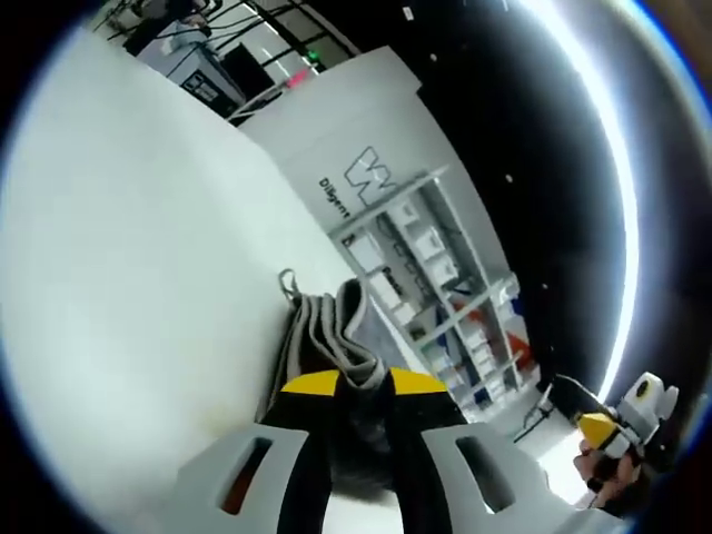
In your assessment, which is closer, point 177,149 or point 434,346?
point 177,149

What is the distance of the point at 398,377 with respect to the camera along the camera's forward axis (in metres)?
0.104

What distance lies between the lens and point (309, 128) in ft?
9.391

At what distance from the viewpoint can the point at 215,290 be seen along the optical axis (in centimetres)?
14.9

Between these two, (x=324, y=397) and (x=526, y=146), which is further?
(x=526, y=146)

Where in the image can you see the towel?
[334,323]

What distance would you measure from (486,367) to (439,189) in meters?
2.884

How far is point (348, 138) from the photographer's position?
299.5cm

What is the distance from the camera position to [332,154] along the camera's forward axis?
3031mm

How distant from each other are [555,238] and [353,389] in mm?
3788

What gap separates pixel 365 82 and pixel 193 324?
3.806m

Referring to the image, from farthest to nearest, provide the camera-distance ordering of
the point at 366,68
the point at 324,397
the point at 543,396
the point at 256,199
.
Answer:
the point at 366,68, the point at 543,396, the point at 256,199, the point at 324,397

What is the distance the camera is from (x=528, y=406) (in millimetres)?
3870

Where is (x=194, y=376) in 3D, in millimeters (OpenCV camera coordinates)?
(-84, 55, 87)

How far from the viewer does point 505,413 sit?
407.9cm

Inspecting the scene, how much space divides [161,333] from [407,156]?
3.621 m

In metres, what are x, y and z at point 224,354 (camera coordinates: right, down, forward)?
(-0.083, 0.053, 0.120)

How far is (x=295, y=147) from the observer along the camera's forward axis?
2.918 meters
